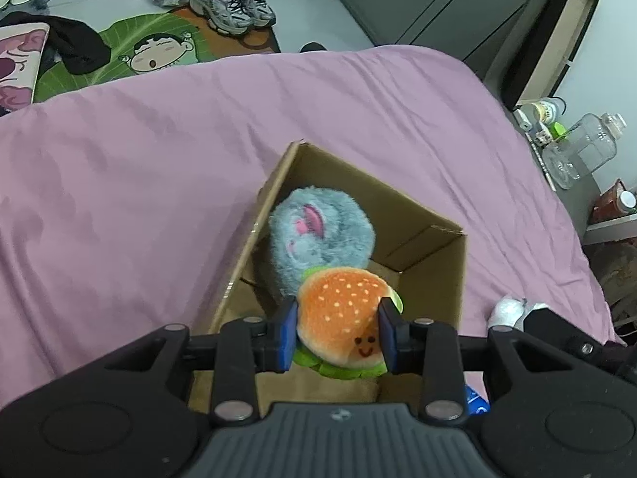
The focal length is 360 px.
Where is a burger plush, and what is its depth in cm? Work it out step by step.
Pixel: (339, 302)
Edge pixels: (346, 378), (350, 268)
Size in the image = √((350 - 346)² + (378 - 268)²) = 110 px
True size ≈ 4.5 cm
Depth = focal length × true size / size in the image = 360 × 4.5 / 110 = 14.7 cm
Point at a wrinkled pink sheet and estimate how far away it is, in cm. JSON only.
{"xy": [103, 203], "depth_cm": 23.2}
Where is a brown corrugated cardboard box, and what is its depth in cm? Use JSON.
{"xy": [419, 251], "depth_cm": 29.7}
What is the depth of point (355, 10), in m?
1.386
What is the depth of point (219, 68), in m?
0.339
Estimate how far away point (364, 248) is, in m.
0.246
